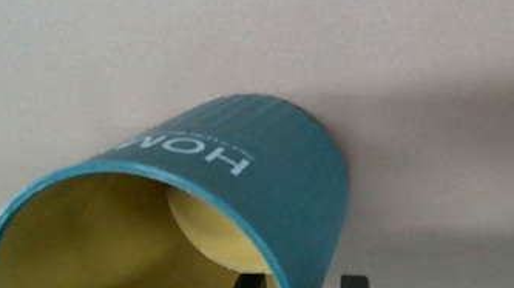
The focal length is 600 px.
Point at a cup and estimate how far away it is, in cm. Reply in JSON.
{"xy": [116, 257], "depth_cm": 21.3}
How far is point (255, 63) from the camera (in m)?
0.231
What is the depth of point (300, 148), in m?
0.205
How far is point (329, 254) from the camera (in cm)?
19.5
